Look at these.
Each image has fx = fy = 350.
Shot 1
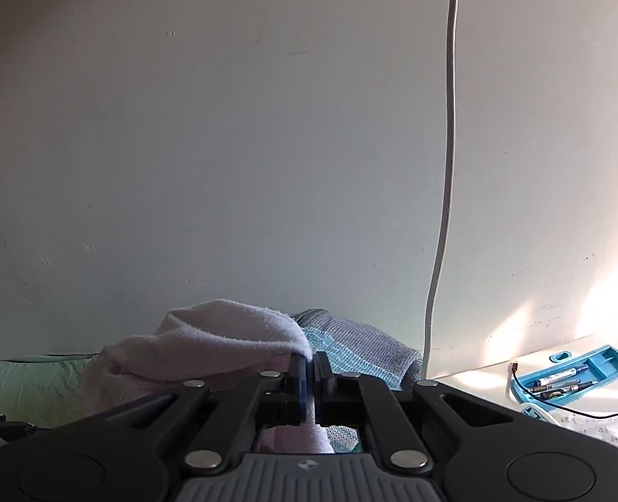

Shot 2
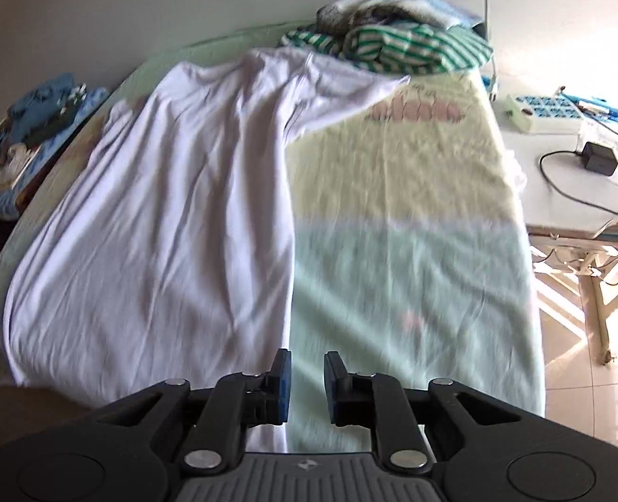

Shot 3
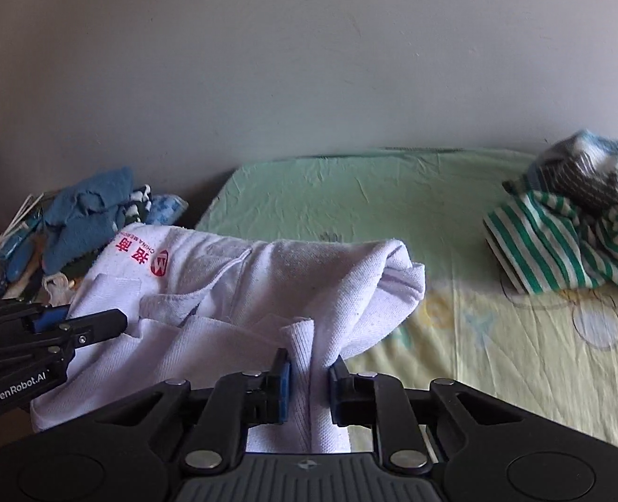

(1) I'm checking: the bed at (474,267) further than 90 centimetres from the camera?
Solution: Nope.
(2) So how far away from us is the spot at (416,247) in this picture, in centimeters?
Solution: ~41.5 centimetres.
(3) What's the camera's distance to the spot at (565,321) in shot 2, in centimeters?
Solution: ~94.1 centimetres.
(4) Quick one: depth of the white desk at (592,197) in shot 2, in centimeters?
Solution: ~43.3 centimetres.
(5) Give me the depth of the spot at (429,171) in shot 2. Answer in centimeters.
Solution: ~34.7 centimetres.
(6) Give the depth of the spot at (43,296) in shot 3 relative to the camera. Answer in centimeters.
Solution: ~51.6 centimetres.
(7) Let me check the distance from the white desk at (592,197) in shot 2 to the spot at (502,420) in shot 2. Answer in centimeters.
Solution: ~57.7 centimetres.
